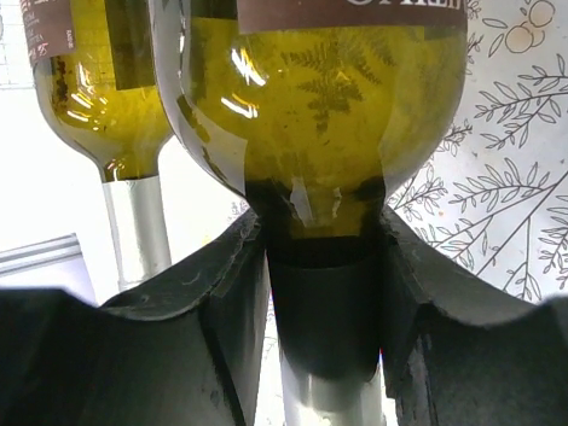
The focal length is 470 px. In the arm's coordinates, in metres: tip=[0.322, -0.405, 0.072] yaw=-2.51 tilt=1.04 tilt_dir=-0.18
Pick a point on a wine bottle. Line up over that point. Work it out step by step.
Wine bottle: at (328, 94)
Going straight down, the gripper lands at: (438, 178)
Offset right in the image ≈ 0.038 m (measured parallel to the ground, though from here the point appears left of the landing spot)
Offset up in the image ≈ 0.039 m
Image right, in the arm's axes = (cos(yaw), sin(yaw)) = (cos(-2.51), sin(-2.51)) = (-0.807, -0.590)
Image up, in the arm's axes = (-sin(yaw), cos(yaw)) = (0.590, -0.807)
Move = offset right * image right + offset up * image up = 0.038 * (-0.807, -0.590) + 0.039 * (0.590, -0.807) = (-0.008, -0.054) m
New position = tip + move = (0.322, -0.405) + (-0.008, -0.054) = (0.314, -0.459) m
Length of the move = sqrt((-0.008)^2 + (-0.054)^2) = 0.055 m
Lined up to begin with (within 0.02 m)? 0.055 >= 0.02, so no
